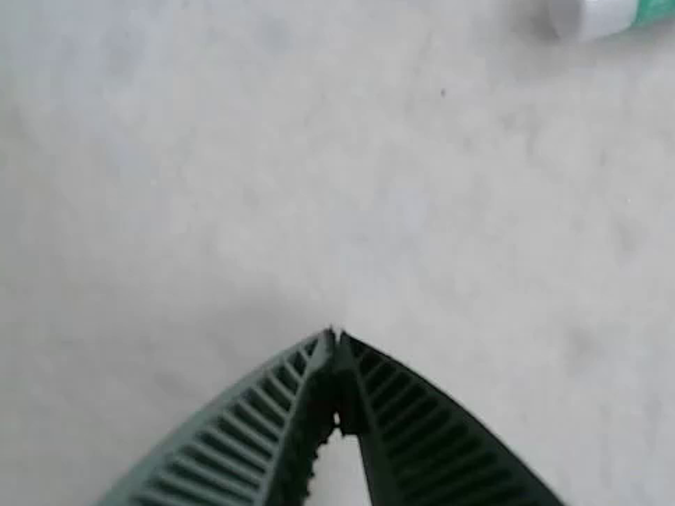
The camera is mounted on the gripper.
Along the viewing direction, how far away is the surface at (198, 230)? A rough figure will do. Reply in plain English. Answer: The range from the camera to the surface at (198, 230) is 15 cm.
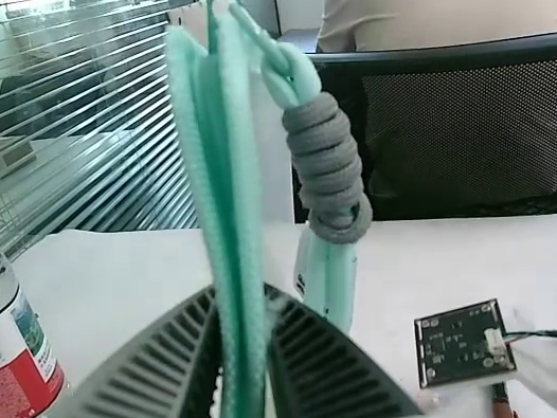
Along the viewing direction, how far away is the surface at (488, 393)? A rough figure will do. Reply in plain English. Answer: The range from the camera to the surface at (488, 393) is 35 cm.
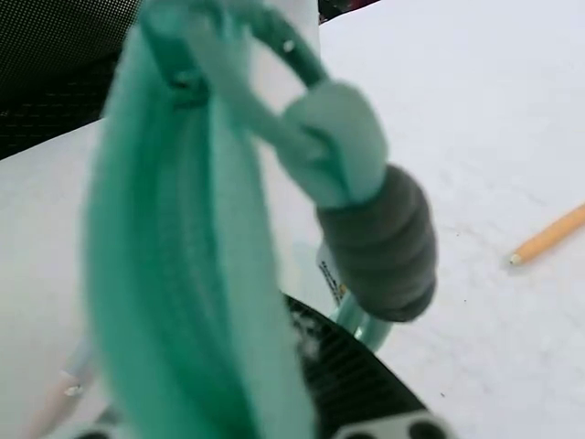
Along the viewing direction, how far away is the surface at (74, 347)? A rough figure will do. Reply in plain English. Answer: The range from the camera to the surface at (74, 347) is 23 cm.
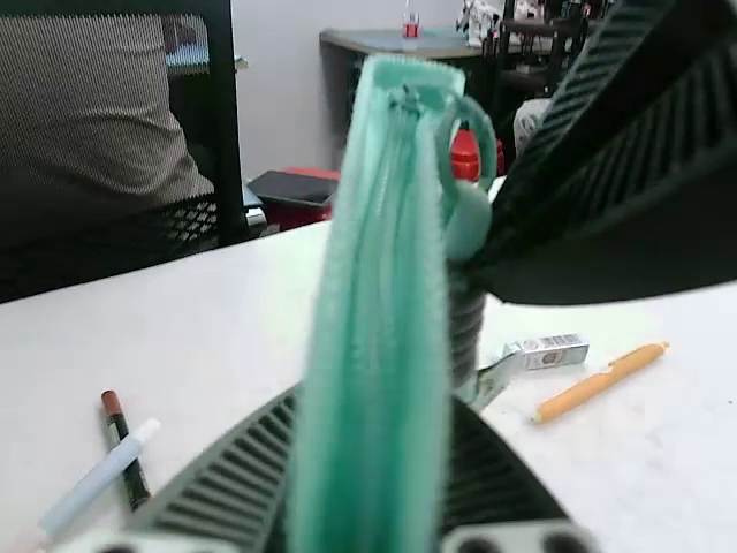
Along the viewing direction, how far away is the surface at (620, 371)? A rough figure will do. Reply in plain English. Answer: The range from the camera to the surface at (620, 371) is 41 cm.
